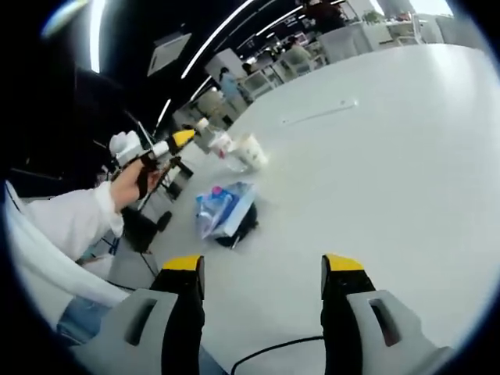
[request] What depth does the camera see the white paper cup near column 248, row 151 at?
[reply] Estimated at 36.8 cm.
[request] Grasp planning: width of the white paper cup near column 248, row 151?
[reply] 5.4 cm
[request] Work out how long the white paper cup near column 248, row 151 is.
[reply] Maybe 9.3 cm.
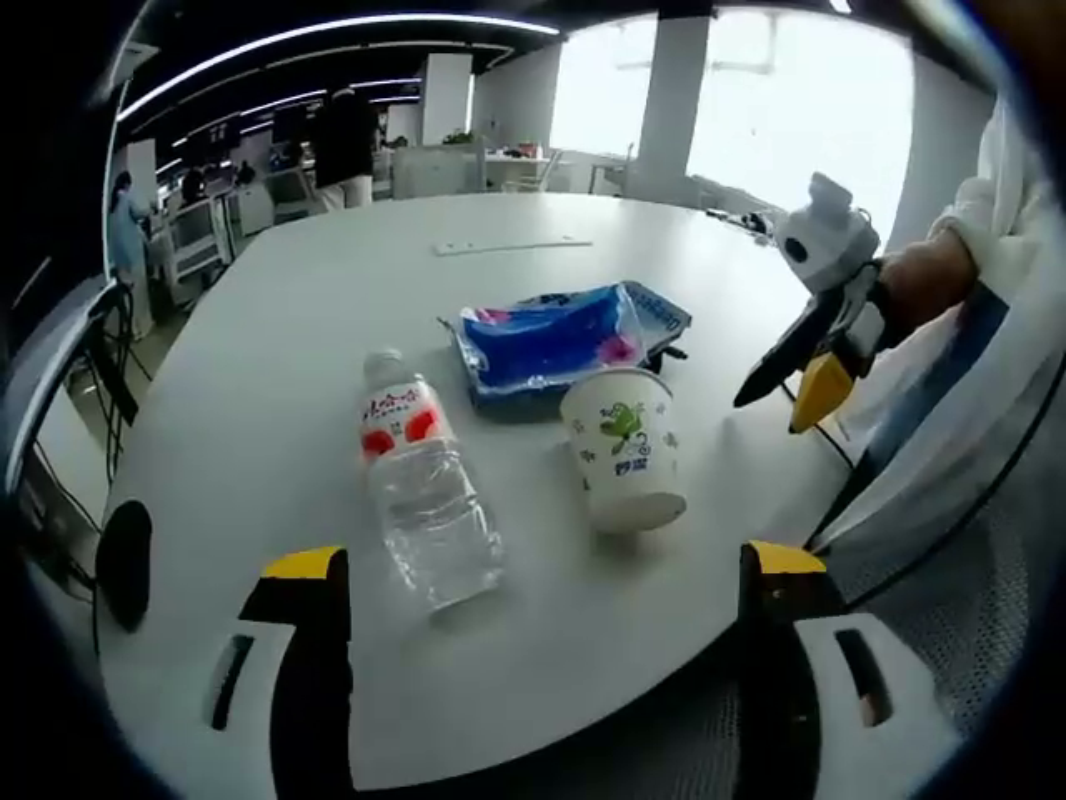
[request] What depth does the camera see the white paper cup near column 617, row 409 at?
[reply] Estimated at 19.0 cm.
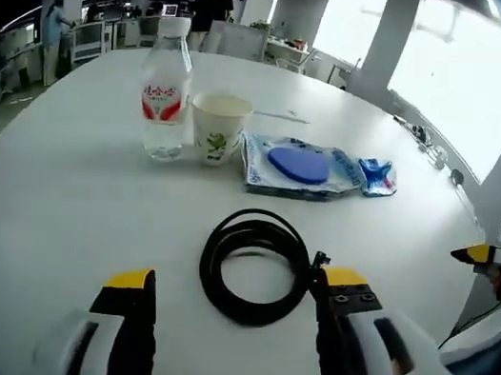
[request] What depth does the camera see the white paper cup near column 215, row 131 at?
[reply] Estimated at 21.8 cm.
